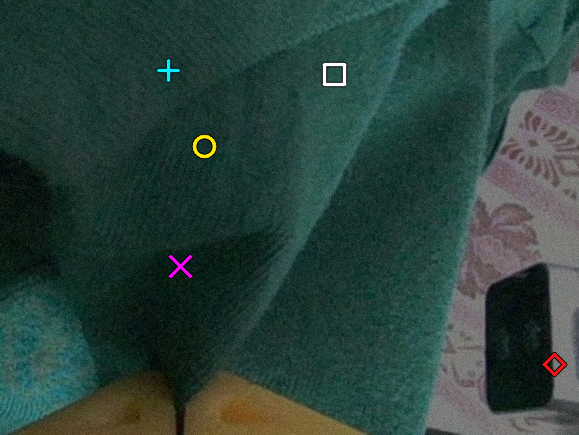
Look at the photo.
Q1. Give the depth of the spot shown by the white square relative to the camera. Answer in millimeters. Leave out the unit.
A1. 99

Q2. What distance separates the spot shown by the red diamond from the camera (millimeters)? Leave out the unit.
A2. 230

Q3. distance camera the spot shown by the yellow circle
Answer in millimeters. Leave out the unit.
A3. 84

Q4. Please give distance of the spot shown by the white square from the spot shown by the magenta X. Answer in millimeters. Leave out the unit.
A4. 31

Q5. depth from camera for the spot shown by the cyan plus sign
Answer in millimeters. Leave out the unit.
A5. 75

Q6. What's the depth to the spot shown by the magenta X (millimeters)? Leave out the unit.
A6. 91

